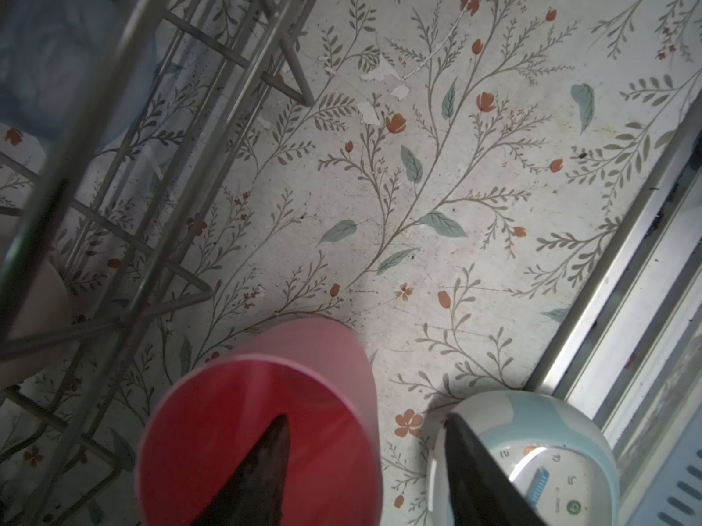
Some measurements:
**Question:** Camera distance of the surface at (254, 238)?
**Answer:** 19.7 centimetres.

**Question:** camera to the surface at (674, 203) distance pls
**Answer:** 17.0 centimetres.

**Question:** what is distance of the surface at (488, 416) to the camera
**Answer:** 15.8 centimetres.

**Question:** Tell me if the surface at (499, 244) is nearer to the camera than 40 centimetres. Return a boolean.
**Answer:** True

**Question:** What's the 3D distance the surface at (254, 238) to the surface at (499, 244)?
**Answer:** 15.7 centimetres.

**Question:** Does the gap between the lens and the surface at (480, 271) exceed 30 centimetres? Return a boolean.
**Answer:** False

